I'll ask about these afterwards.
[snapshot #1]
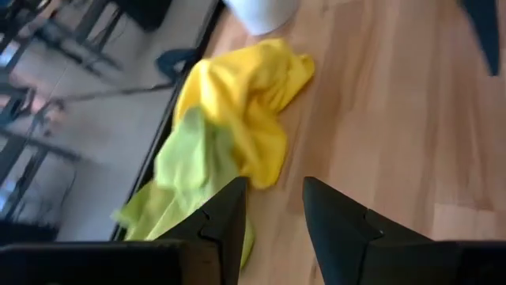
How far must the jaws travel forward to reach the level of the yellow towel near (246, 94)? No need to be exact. Looking down the gripper's axis, the fingertips are behind the yellow towel near (246, 94) by 199mm.
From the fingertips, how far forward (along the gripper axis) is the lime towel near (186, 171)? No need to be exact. The axial distance from the jaws to the lime towel near (186, 171) is 163mm.
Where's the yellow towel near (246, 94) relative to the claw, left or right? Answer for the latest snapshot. Horizontally, the yellow towel near (246, 94) is offset from the gripper to the left.
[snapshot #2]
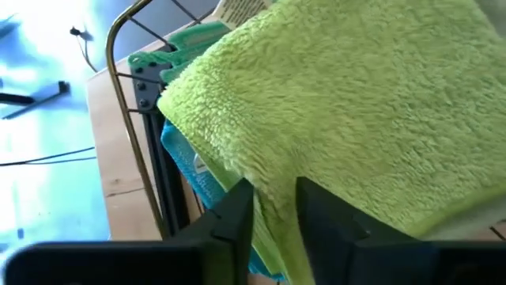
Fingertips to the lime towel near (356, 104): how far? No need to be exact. The Euclidean distance from the gripper fingertips to the lime towel near (356, 104) is 57mm.
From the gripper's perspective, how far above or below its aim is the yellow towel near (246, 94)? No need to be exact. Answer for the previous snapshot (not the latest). Measured in the wrist cam image, the yellow towel near (246, 94)'s vertical distance from the end effector's aim line is 9mm up.
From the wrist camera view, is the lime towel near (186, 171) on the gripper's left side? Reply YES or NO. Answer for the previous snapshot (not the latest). YES.
